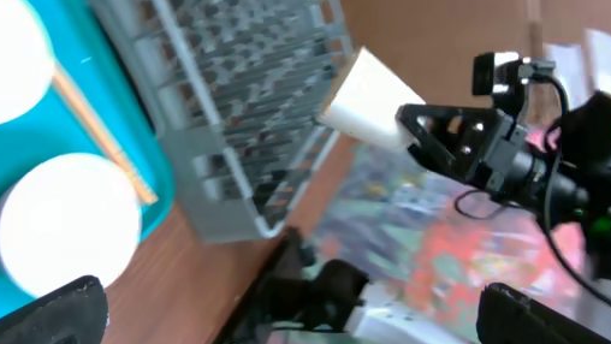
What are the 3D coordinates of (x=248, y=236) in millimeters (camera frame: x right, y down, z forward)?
(-71, 79, 484)

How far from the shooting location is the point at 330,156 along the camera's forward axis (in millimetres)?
915

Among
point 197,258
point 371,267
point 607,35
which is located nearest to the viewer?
point 197,258

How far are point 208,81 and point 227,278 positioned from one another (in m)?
0.281

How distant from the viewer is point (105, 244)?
346 millimetres

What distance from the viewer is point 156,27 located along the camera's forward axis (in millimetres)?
378

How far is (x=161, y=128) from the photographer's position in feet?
1.427

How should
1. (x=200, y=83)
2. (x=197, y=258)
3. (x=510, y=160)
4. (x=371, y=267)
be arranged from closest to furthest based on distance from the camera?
(x=510, y=160), (x=200, y=83), (x=197, y=258), (x=371, y=267)

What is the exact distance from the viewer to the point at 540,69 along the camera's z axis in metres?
0.359

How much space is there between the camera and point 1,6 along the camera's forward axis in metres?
0.288

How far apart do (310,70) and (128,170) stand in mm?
472

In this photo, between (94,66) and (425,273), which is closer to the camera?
(94,66)

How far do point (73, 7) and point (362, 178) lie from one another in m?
0.832

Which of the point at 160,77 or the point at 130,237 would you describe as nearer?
the point at 130,237

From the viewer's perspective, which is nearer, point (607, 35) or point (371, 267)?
point (607, 35)

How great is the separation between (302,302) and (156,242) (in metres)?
0.212

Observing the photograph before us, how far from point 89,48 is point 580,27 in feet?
2.741

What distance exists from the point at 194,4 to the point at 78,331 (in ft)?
1.704

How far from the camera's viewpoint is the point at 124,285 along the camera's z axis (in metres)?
0.413

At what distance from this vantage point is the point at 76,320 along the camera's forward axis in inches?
3.22

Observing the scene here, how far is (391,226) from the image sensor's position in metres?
1.124

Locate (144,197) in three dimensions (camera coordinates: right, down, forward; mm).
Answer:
(-182, 29, 437)

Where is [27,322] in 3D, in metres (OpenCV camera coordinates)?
(-0.049, 0.027, 0.068)
